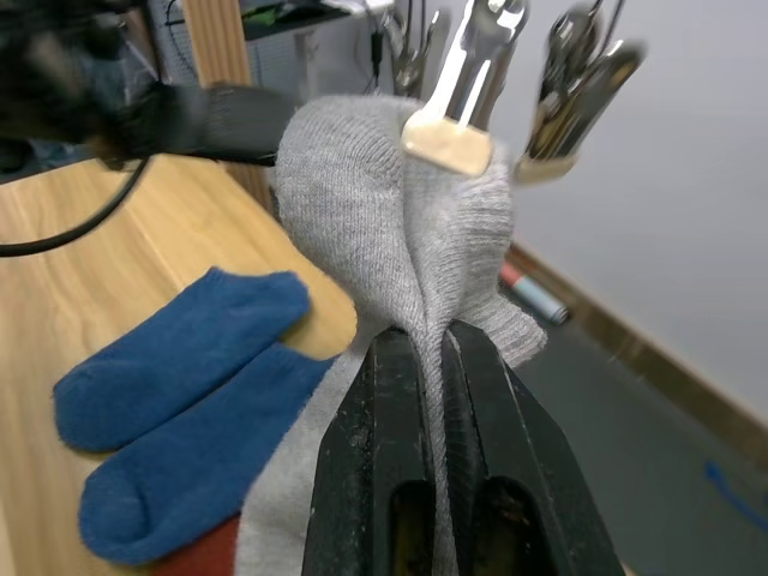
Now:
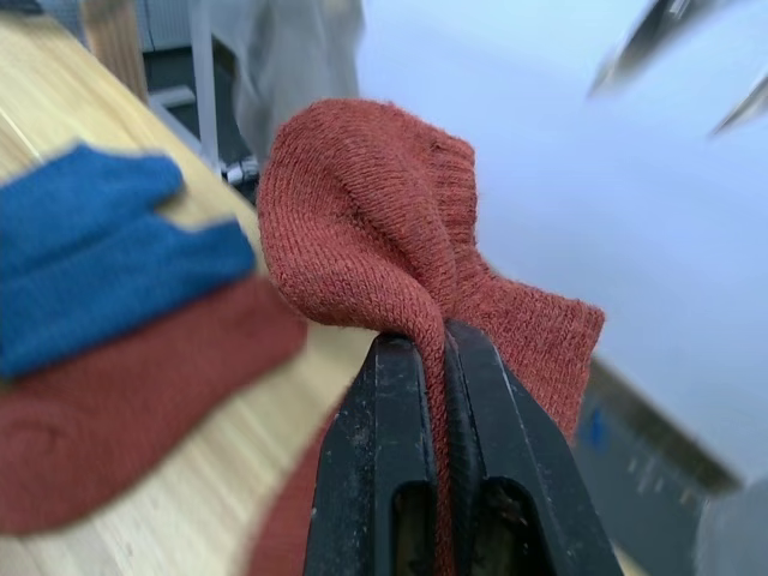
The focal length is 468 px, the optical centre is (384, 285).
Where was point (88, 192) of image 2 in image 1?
[221, 322]
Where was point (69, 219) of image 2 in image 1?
[205, 353]
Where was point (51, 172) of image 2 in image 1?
[187, 300]
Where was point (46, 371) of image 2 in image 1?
[190, 542]
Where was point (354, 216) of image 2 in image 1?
moved
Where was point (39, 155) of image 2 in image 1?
[181, 285]
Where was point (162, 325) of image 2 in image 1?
hidden
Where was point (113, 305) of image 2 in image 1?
[250, 458]
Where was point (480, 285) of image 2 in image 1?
moved
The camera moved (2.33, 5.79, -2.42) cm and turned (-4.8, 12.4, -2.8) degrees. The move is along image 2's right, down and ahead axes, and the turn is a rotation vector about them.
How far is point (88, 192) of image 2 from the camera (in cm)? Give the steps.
Match in image 1: (221, 322)
Lens distortion: small
Without the rotation = (221, 322) rotated by (4.8, -12.4, 2.8) degrees = (96, 273)
Disparity in y = 273 - 192 = 81 px
Pixels from centre = 273 - 285 = -12 px
Depth = (focal length * move down - pixels from centre * move ahead) / disparity = (468 * 5.79 - (-12) * (-2.42)) / 81 = (2709.72 - 29.04) / 81 = 2680.68 / 81 = 33.1 cm
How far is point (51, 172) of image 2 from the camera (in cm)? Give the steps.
Match in image 1: (187, 300)
Lens distortion: too large to triangulate
Depth by eye: about 33.5 cm
